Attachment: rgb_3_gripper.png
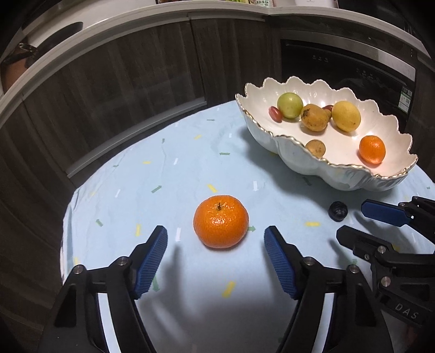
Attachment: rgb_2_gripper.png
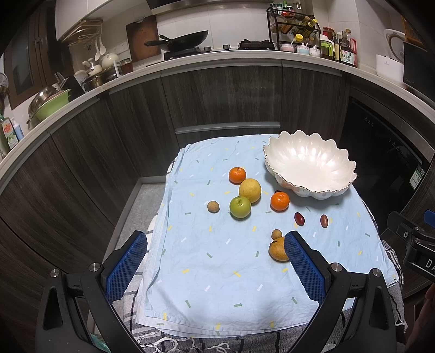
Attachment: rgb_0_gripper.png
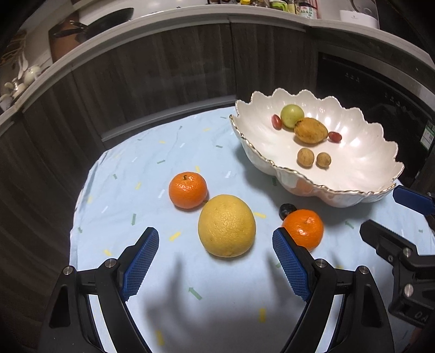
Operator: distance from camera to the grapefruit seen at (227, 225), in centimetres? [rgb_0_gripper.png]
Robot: around 13.2 cm
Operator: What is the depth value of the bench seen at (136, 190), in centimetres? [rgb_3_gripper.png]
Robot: around 20.5 cm
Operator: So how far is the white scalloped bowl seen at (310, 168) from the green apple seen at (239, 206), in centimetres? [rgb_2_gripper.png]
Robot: around 28.1 cm
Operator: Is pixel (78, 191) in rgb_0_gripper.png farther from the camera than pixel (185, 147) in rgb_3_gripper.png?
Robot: yes
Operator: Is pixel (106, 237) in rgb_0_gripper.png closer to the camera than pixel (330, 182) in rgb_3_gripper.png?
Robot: no
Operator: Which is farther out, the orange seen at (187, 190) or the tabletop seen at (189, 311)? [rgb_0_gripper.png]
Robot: the orange
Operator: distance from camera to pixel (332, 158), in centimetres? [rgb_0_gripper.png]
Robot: around 22.6 cm
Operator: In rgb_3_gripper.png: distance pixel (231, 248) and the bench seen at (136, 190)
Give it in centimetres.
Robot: around 14.4 cm
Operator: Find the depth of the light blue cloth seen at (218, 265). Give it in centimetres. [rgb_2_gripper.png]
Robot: around 29.9 cm
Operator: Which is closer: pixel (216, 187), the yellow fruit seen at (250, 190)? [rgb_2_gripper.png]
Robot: the yellow fruit seen at (250, 190)
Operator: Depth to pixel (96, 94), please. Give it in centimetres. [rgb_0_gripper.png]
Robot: around 43.0 cm
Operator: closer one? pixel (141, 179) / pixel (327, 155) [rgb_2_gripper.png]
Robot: pixel (327, 155)
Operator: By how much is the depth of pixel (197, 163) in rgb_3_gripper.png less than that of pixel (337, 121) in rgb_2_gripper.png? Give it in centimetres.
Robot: 52.6 cm
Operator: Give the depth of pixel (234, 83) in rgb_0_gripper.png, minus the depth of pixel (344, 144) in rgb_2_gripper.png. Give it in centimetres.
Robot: -18.0 cm
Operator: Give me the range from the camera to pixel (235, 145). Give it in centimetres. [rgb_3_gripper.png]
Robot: around 24.0 cm
